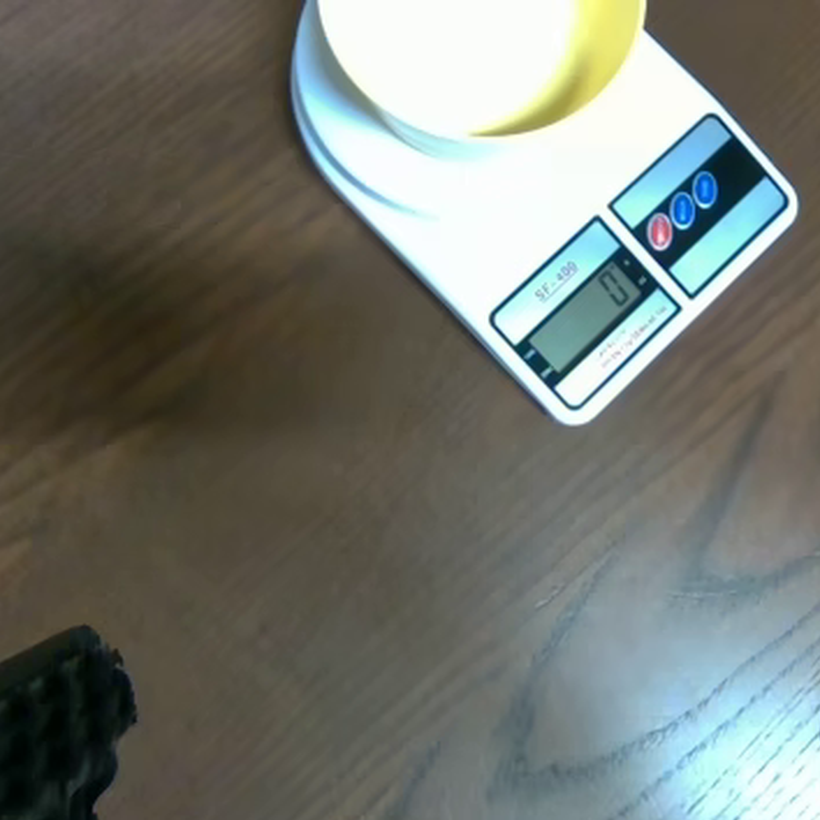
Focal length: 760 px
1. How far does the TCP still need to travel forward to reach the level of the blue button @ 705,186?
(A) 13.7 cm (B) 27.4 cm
(B)
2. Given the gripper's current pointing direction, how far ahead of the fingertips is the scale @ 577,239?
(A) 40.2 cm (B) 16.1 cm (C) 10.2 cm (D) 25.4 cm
(D)
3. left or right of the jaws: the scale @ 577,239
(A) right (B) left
(A)
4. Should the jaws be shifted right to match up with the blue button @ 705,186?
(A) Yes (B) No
(A)
